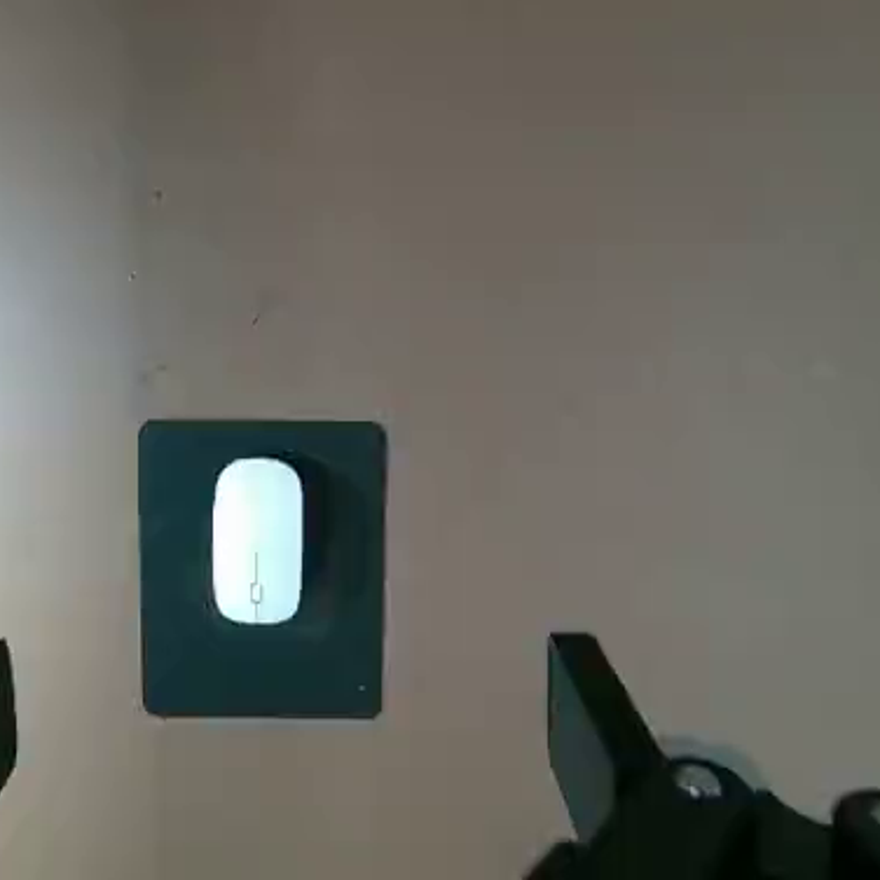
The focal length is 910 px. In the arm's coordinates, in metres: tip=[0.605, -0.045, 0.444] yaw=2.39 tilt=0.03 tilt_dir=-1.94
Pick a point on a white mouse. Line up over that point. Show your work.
White mouse: at (258, 492)
Spot straight below the gripper: (333, 344)
Offset right in the picture ≈ -0.048 m
Offset up in the picture ≈ -0.090 m
Picture right, in the arm's axes = (cos(yaw), sin(yaw)) = (cos(2.39), sin(2.39)) = (-0.731, 0.683)
Picture up, in the arm's axes = (-sin(yaw), cos(yaw)) = (-0.683, -0.731)
Move = offset right * picture right + offset up * picture up = -0.048 * (-0.731, 0.683) + (-0.090) * (-0.683, -0.731) = (0.097, 0.033) m
New position = tip + move = (0.605, -0.045) + (0.097, 0.033) = (0.702, -0.012) m
Length of the move = sqrt(0.097^2 + 0.033^2) = 0.102 m
Lined up before the move (within 0.02 m)? 0.102 >= 0.02, so no
